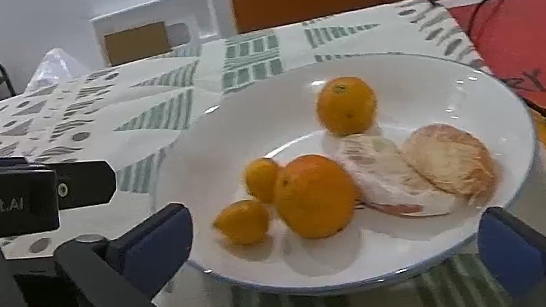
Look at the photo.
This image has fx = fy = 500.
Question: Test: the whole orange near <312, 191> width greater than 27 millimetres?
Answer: Yes

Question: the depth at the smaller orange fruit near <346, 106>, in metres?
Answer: 0.317

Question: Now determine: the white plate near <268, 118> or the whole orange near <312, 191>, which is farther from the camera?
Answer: white plate

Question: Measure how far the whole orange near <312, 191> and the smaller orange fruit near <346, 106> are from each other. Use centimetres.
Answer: 8.9

